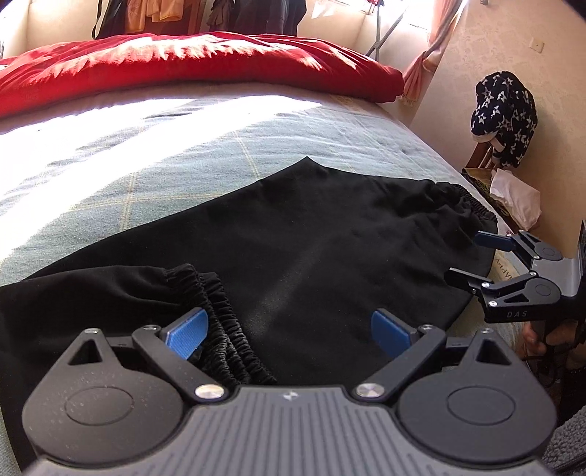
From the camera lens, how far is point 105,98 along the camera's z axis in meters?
0.45

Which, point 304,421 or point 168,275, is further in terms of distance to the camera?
point 168,275

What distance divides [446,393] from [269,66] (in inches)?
30.62

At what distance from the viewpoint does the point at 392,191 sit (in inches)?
14.76

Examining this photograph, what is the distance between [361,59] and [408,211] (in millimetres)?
731

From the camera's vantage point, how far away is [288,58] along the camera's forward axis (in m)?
0.63

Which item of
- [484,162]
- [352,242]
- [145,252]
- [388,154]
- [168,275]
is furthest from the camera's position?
[484,162]

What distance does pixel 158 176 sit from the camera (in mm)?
306

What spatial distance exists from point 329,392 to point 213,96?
0.63 meters

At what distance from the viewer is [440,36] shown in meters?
1.25

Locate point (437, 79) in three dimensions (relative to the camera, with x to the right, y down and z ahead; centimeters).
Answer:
(102.5, -116.6, 142.7)

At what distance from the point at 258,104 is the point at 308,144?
19.4cm

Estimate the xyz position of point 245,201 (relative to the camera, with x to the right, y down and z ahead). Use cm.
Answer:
(-4.8, -5.0, 28.9)

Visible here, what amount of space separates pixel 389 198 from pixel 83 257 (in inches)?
14.87

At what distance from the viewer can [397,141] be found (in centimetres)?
61.6

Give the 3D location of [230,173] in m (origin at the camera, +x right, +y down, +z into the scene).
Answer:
(-0.078, -0.096, 0.338)

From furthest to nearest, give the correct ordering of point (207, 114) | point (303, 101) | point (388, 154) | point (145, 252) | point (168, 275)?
point (303, 101) > point (388, 154) > point (207, 114) > point (145, 252) > point (168, 275)

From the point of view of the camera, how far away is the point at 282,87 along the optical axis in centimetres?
67.3

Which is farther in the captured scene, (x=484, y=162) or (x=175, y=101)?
(x=484, y=162)

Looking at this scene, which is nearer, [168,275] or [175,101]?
[168,275]

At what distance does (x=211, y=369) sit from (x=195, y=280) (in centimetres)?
6.6

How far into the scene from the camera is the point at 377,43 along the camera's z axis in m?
1.82

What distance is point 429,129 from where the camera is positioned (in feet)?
5.24
